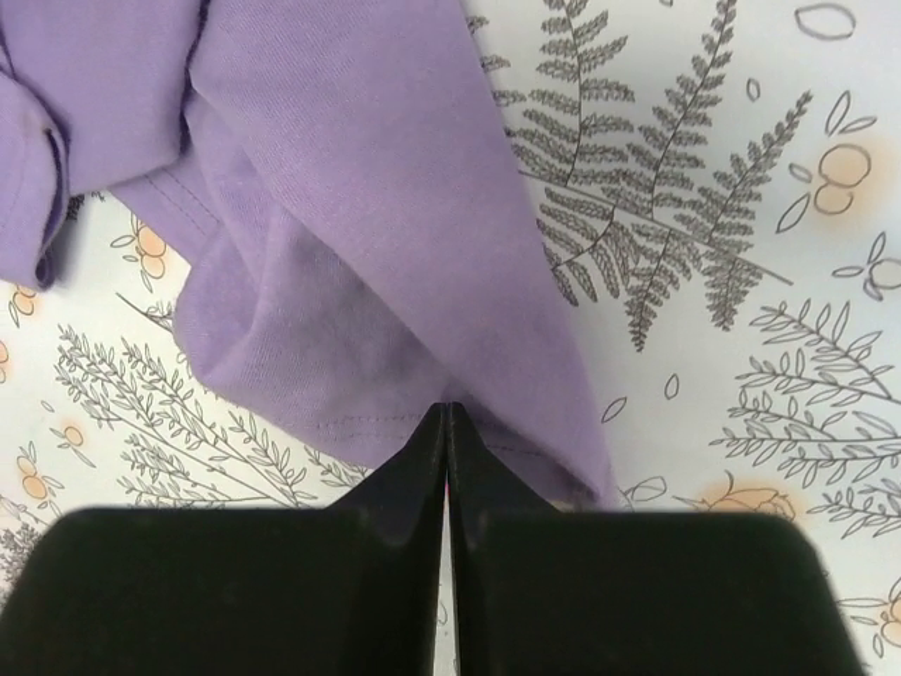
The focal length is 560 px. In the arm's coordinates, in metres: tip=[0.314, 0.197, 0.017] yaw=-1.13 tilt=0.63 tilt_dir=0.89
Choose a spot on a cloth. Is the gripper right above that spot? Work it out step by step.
Cloth: at (314, 148)
Spot straight below the gripper: (451, 407)
Offset right in the image ≈ -0.024 m
Offset up in the image ≈ 0.068 m
Image right, in the arm's axes = (cos(yaw), sin(yaw)) = (cos(-1.13), sin(-1.13)) = (0.427, -0.904)
Image up, in the arm's axes = (-sin(yaw), cos(yaw)) = (0.904, 0.427)
Move = offset right × image right + offset up × image up = -0.024 × (0.427, -0.904) + 0.068 × (0.904, 0.427) = (0.051, 0.051) m
Goal = tip + move = (0.314, 0.197) + (0.051, 0.051) = (0.365, 0.248) m
Length of the move = √(0.051² + 0.051²) = 0.072 m
Lined up (within 0.02 m)? 0.072 ≥ 0.02, so no
